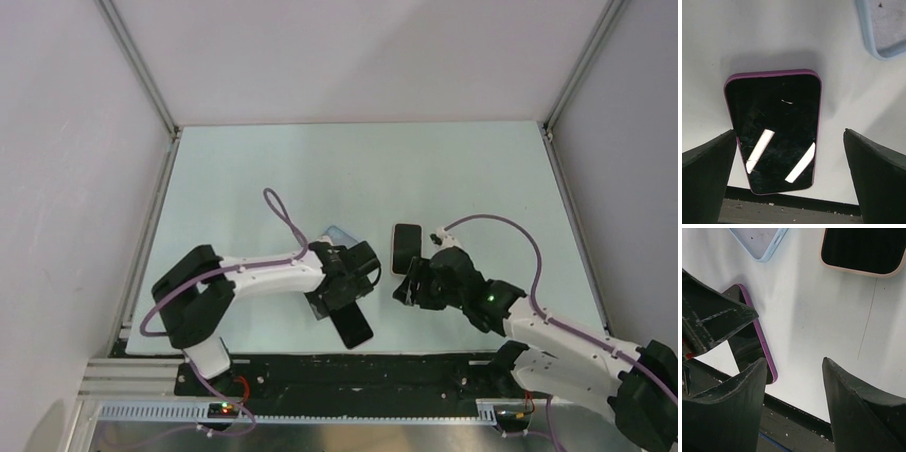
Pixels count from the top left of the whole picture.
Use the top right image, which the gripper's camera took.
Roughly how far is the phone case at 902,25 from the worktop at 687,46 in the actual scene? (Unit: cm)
14.6cm
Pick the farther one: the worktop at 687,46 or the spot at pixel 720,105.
The spot at pixel 720,105
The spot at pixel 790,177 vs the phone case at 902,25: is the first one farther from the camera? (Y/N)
Y
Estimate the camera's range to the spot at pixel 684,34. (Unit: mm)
108mm
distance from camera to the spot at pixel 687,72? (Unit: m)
0.121m
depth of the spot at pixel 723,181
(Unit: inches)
4.7in
